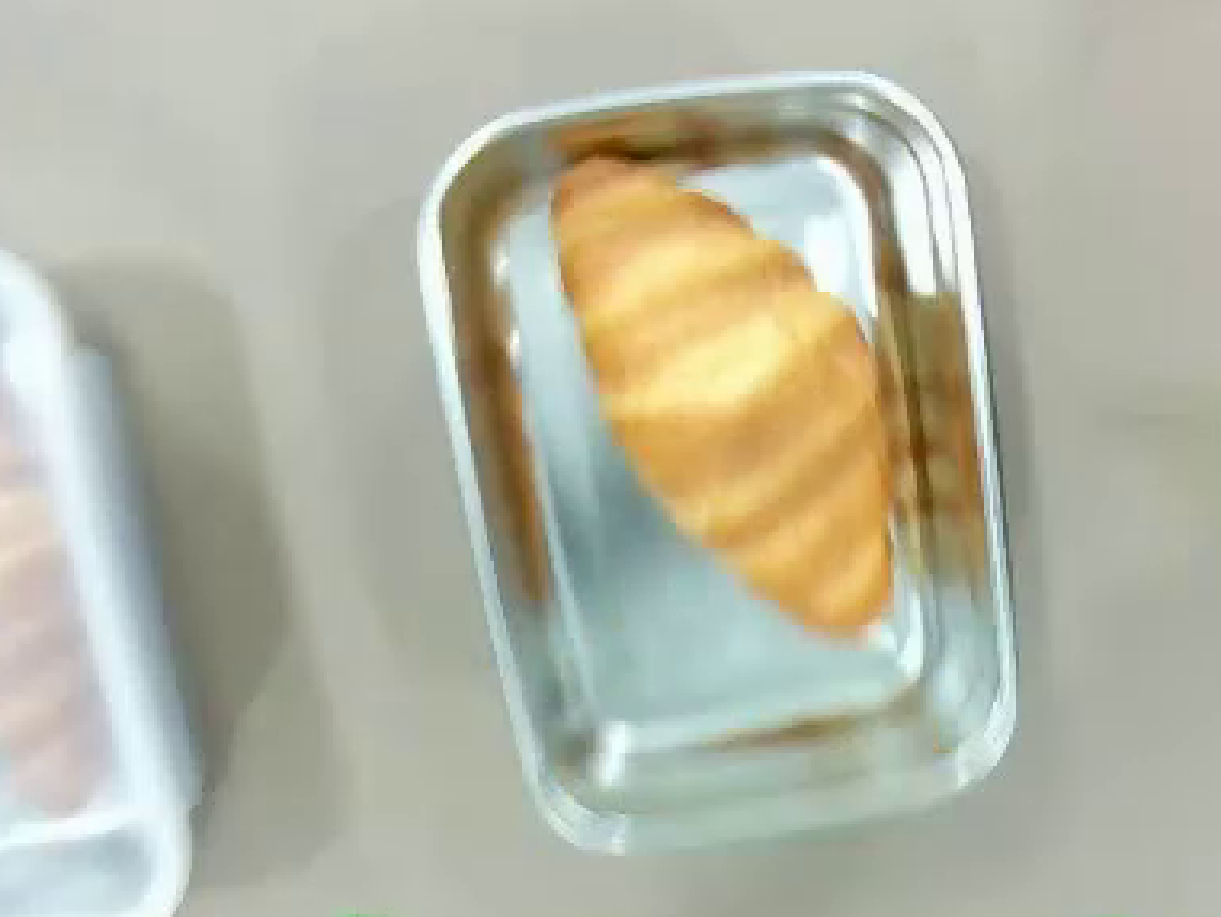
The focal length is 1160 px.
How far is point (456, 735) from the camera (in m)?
0.338
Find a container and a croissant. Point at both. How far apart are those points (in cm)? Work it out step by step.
Container: at (761, 796), depth ≈ 30.6 cm
Croissant: at (729, 392), depth ≈ 27.2 cm
Gap in the image plane ≈ 10.1 cm
Depth gap = 30.6 - 27.2 = 3.4 cm
Distance = sqrt(gap in the image plane^2 + depth gap^2) = sqrt(10.1^2 + 3.4^2) = 10.7 cm
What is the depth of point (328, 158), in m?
0.293
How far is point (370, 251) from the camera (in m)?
0.301
